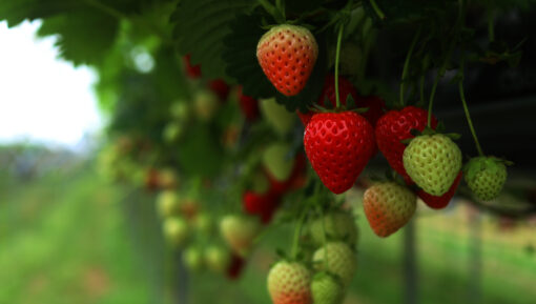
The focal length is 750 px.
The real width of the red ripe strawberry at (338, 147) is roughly 3.3 centimeters.
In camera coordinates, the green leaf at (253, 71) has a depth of 39.6 centimeters.
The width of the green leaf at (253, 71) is 5.7 centimeters.
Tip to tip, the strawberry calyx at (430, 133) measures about 2.8 centimeters.
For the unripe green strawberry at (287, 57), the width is 2.8 centimeters.
